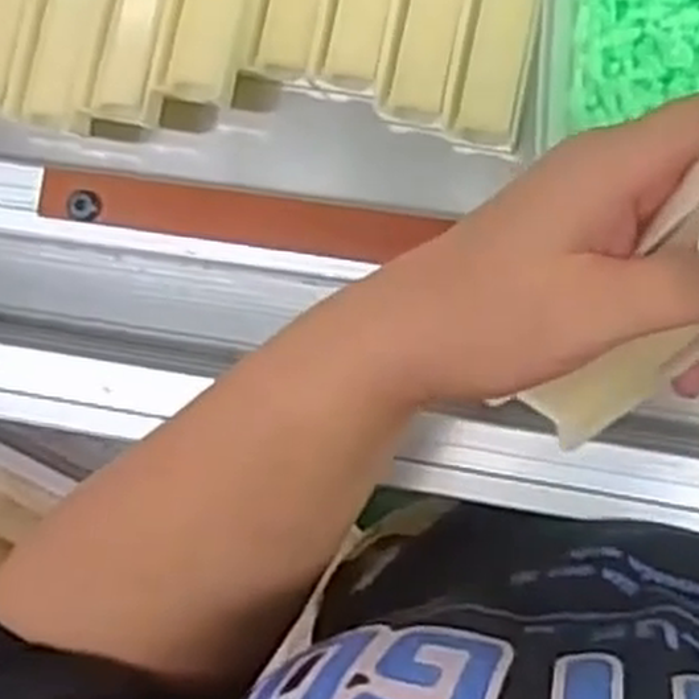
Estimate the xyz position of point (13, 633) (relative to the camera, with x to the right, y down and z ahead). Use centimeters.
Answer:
(-10.0, 8.4, 33.6)

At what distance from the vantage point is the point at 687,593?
33.8 centimetres

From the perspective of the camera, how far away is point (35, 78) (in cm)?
51.6

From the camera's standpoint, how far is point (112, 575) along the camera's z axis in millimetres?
320

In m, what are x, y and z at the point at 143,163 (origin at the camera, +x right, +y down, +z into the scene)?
(-0.113, -0.104, 0.582)

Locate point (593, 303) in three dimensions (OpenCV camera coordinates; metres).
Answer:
(0.058, -0.011, 0.249)

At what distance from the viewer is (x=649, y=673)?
0.277 meters

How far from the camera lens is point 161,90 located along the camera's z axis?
50.4 cm

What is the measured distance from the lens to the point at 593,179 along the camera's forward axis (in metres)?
0.251

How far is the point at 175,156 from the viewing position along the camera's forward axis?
22.70 inches

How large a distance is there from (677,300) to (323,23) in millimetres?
315

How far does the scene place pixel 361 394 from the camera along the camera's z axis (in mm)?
288

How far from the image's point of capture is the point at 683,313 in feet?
0.799
